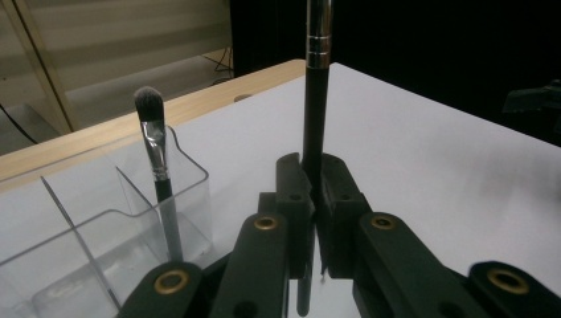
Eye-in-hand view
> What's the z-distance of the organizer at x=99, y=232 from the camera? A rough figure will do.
157 mm
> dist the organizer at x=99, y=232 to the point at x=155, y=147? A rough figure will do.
74 mm
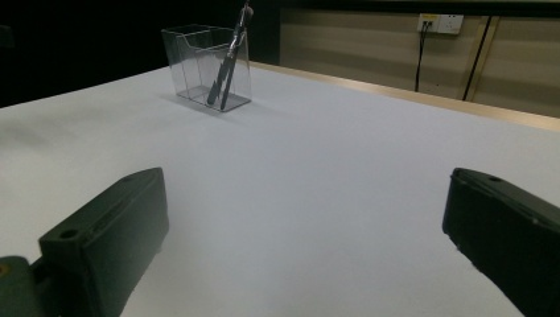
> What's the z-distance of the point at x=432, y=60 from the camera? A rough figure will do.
1327 mm
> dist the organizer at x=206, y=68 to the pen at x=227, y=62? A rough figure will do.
29 mm
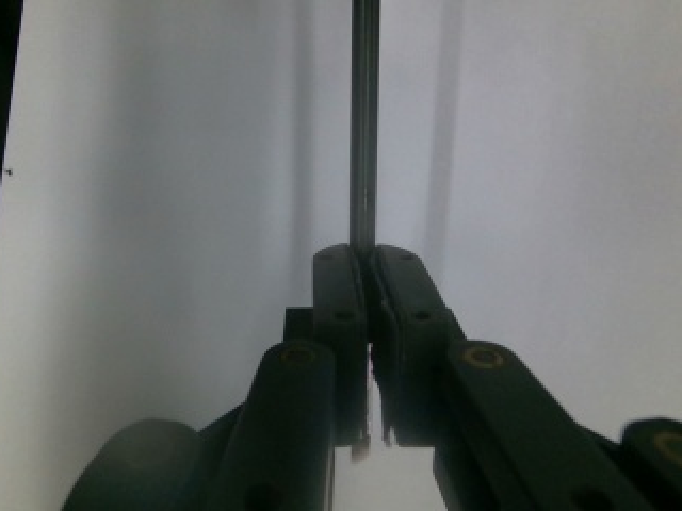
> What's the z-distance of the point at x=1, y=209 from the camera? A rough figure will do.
142 mm
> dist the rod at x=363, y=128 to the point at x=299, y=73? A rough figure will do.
72 mm
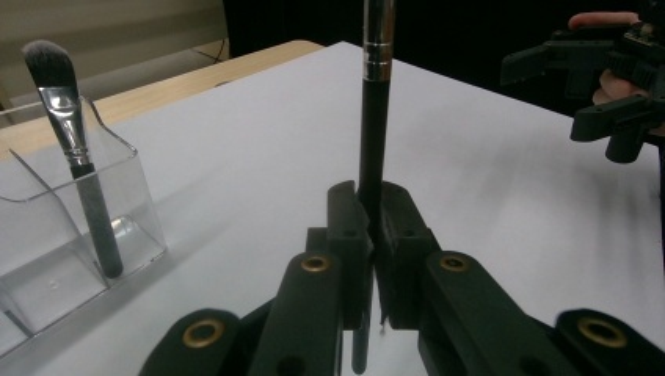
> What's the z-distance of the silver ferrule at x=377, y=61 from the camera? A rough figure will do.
74 mm
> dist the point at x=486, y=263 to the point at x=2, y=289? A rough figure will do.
297 mm
